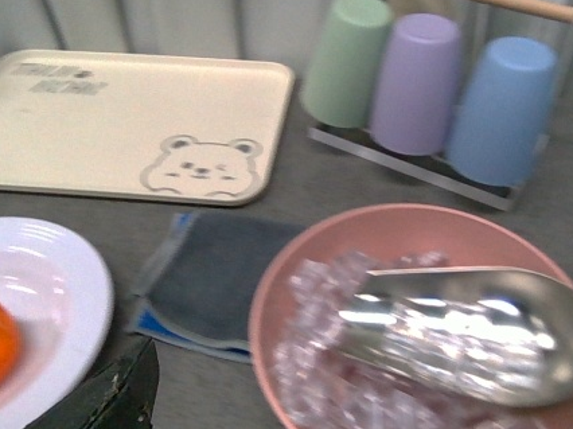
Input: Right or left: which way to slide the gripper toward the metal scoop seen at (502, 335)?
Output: right
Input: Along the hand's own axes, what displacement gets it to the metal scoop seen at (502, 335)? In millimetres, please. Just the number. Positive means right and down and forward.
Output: 96, 138, 162
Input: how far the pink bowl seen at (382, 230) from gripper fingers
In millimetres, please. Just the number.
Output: 285
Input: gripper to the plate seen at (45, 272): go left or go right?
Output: left
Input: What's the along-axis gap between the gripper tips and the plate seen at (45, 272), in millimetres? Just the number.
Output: 282
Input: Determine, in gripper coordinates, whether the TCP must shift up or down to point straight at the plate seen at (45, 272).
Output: down
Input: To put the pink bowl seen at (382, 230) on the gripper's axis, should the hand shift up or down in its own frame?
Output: down
